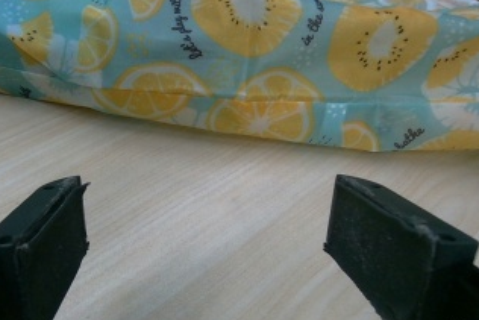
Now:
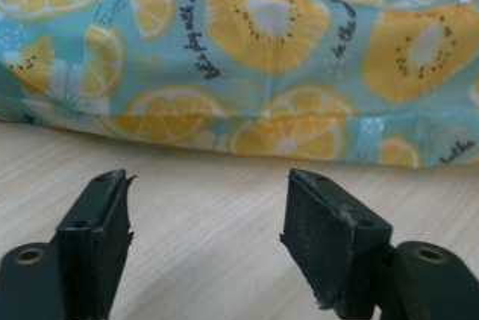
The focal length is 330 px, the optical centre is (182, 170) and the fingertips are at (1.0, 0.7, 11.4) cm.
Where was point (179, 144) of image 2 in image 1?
[163, 120]
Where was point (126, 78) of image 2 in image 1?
[118, 54]
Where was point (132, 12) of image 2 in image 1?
out of view
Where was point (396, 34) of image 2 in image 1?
[357, 28]
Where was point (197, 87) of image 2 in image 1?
[181, 65]
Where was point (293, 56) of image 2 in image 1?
[267, 43]
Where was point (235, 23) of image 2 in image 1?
[218, 10]
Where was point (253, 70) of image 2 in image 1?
[232, 53]
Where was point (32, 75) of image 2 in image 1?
[32, 47]
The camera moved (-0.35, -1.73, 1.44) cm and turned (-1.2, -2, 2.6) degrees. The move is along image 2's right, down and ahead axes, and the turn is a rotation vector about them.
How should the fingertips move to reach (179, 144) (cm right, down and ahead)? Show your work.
Same point in image 1: (163, 120)
Lens distortion: small
Corrected for the turn = (163, 120) rotated by (1.2, 2, -2.6) degrees = (172, 114)
Shift in y = 114 - 144 = -30 px
Pixels from centre = 114 - 170 = -56 px
Depth = (focal length · move down - pixels from centre · move ahead) / shift = (330 · (-1.73) - (-56) · 1.44) / (-30) = (-570.9 - (-80.64)) / (-30) = -490.26 / (-30) = 16.3 cm
Right of the camera = (x - centre x) · depth / focal length = (179 - 182) · 16.3 / 330 = -0.1 cm
Down from the camera = (y - centre y) · depth / focal length = (144 - 170) · 16.3 / 330 = -1.3 cm
Offset = (right, down, depth) - fingertips = (-0.1, -1.3, 16.3) - (1.0, 0.7, 11.4) = (-1.1, -2.0, 4.9) cm
Between the fingers? no
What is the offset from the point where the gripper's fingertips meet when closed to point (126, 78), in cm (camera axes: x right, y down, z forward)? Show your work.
Same point in image 1: (118, 54)
Lens distortion: small
Corrected for the turn = (118, 54) rotated by (1.2, 2, -2.6) degrees = (124, 50)
Shift in y = 50 - 78 = -28 px
Pixels from centre = 50 - 170 = -120 px
Depth = (focal length · move down - pixels from centre · move ahead) / shift = (330 · (-1.73) - (-120) · 1.44) / (-28) = (-570.9 - (-172.8)) / (-28) = -398.1 / (-28) = 14.2 cm
Right of the camera = (x - centre x) · depth / focal length = (126 - 182) · 14.2 / 330 = -2.4 cm
Down from the camera = (y - centre y) · depth / focal length = (78 - 170) · 14.2 / 330 = -4.0 cm
Offset = (right, down, depth) - fingertips = (-2.4, -4.0, 14.2) - (1.0, 0.7, 11.4) = (-3.4, -4.7, 2.8) cm
Between the fingers? no
